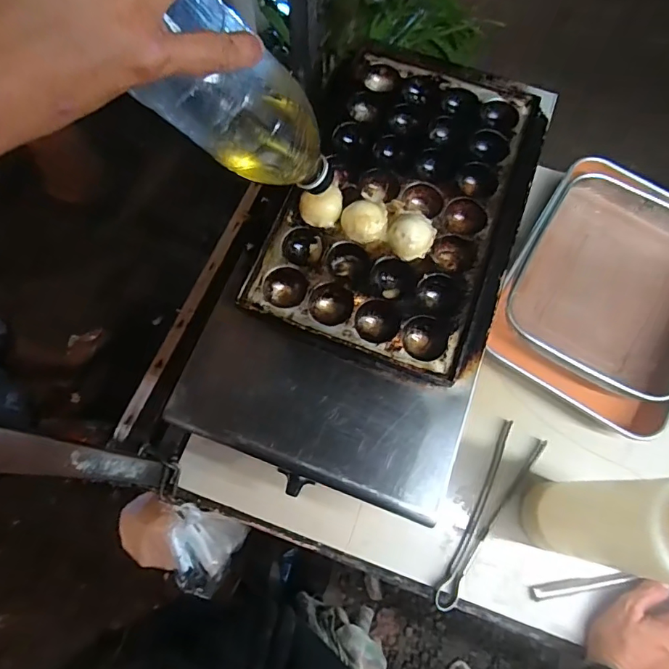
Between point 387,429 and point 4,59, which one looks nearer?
point 4,59

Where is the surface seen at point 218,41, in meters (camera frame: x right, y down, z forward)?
(-0.061, -0.155, 0.247)

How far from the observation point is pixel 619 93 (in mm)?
2131

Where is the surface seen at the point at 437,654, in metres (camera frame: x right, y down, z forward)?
(0.266, 0.828, 1.246)

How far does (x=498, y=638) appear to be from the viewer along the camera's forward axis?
1.24 metres

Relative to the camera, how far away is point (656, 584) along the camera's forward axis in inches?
20.27

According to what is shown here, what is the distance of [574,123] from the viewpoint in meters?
2.17

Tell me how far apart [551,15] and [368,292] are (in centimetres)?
235.9

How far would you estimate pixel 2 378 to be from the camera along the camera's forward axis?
884mm

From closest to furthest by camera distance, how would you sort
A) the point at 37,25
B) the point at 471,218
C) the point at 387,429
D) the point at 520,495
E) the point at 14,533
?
the point at 37,25 < the point at 387,429 < the point at 471,218 < the point at 520,495 < the point at 14,533

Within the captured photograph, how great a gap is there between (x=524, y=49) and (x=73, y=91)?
2540 millimetres

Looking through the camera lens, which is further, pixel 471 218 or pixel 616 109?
pixel 616 109

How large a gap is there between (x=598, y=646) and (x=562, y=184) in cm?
54.7

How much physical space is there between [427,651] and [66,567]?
1055 millimetres

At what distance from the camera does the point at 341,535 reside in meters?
0.55

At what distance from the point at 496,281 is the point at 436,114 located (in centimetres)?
20.0

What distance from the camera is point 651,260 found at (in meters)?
0.65

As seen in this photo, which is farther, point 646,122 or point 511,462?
point 646,122

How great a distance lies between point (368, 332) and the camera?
1.433 feet

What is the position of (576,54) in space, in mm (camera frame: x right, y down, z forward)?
(1103, -1278, 2138)

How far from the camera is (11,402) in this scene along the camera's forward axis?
921 mm

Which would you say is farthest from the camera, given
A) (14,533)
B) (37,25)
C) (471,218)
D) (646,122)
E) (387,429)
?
(646,122)

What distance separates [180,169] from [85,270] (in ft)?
1.47
